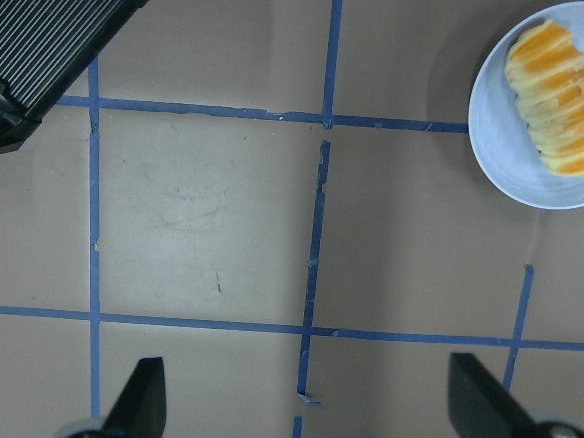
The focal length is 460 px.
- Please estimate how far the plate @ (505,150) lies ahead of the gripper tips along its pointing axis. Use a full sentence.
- To be level with the plate @ (505,150), the gripper must still advance 33.1 cm.
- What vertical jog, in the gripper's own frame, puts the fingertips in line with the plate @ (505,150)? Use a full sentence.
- For the arm to point straight at the plate @ (505,150), its up/down shift in the end effector's frame is 7.2 cm up.
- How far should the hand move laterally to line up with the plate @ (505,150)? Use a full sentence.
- Centering the tool tip on the plate @ (505,150) calls for a sideways translation of 23.2 cm right.
